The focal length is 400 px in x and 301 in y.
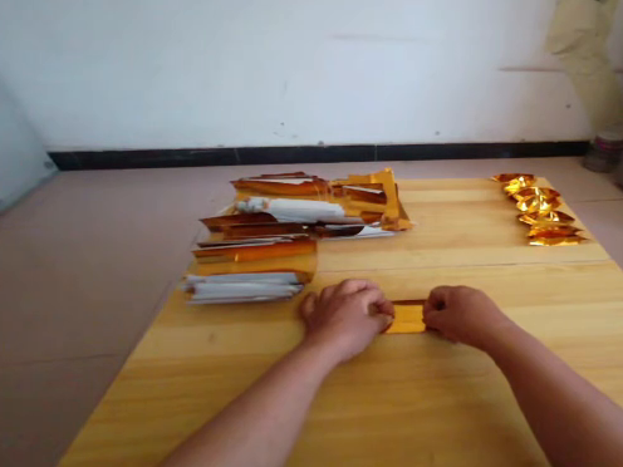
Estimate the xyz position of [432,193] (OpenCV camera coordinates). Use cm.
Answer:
(21.7, -9.5, 70.8)

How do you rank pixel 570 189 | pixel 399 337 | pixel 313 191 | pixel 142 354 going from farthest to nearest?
1. pixel 570 189
2. pixel 313 191
3. pixel 142 354
4. pixel 399 337

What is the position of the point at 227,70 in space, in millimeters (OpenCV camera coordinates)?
(-322, -818, 1541)

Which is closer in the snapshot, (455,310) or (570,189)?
(455,310)

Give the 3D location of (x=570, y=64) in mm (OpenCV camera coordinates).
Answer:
(1050, -928, 1314)

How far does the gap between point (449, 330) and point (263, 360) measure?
0.210 m

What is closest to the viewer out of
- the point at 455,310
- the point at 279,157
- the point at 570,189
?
the point at 455,310

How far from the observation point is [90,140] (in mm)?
1843

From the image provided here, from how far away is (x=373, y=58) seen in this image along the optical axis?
4.779 ft

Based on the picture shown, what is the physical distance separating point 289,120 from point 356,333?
1.482 meters

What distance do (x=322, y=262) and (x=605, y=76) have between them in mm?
1709

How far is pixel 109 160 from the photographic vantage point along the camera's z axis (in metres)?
2.034

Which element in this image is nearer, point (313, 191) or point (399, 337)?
point (399, 337)

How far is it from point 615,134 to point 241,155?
1693 millimetres

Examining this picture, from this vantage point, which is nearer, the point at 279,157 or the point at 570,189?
the point at 570,189

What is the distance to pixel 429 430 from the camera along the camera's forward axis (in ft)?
1.271

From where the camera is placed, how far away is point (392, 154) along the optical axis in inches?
72.84

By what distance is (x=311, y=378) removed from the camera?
38.3 cm

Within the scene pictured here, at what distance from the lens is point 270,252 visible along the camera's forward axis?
23.19 inches

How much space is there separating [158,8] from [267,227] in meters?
1.353

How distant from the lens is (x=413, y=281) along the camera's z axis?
1.761 feet

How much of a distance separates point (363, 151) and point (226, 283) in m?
1.483

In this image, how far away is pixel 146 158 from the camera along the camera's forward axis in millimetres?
1954
